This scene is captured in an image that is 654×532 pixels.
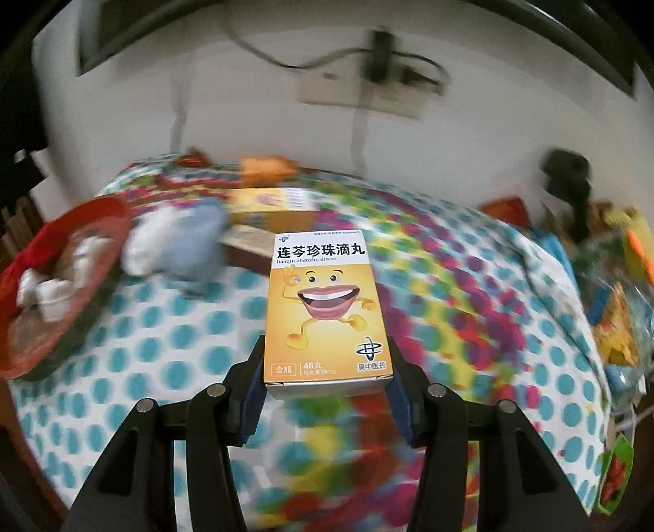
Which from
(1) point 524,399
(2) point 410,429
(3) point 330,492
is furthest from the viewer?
(1) point 524,399

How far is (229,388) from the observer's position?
0.077 meters

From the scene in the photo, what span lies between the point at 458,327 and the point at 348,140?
29.1 cm

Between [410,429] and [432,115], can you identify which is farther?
[432,115]

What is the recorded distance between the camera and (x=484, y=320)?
0.199 m

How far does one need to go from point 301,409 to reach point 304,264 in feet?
0.316

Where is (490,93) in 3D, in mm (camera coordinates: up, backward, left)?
(240, -209, -216)

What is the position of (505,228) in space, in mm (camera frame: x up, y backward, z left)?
(60, -249, -222)

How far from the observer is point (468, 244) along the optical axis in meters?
0.275

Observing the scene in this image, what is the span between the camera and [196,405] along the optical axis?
2.59 inches

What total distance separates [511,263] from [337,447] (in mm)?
278

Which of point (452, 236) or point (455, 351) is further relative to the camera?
point (452, 236)

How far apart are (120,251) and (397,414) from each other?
0.271 m

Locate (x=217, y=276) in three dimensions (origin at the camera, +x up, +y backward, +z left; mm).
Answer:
(1, -222, 102)

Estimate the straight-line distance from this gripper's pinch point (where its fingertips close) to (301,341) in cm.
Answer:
3.6

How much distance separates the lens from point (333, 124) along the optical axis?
317 millimetres

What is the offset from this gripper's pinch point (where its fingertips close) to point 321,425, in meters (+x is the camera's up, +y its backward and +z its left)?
(-0.058, -0.012, 0.004)

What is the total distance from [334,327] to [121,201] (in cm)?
36.8

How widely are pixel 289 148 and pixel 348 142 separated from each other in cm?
9.7

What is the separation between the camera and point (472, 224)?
0.999 feet

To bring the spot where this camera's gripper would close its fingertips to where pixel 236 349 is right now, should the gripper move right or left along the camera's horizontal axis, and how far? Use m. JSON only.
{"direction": "left", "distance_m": 0.068}

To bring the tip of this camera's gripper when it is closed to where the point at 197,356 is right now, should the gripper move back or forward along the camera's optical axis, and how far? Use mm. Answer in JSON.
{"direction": "forward", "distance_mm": 38}

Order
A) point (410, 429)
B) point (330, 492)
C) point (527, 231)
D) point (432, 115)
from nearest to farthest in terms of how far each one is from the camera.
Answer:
point (410, 429) < point (330, 492) < point (432, 115) < point (527, 231)

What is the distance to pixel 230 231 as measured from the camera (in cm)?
22.3

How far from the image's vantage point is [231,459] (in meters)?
0.120

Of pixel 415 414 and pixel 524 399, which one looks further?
pixel 524 399

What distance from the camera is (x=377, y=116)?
0.957 feet
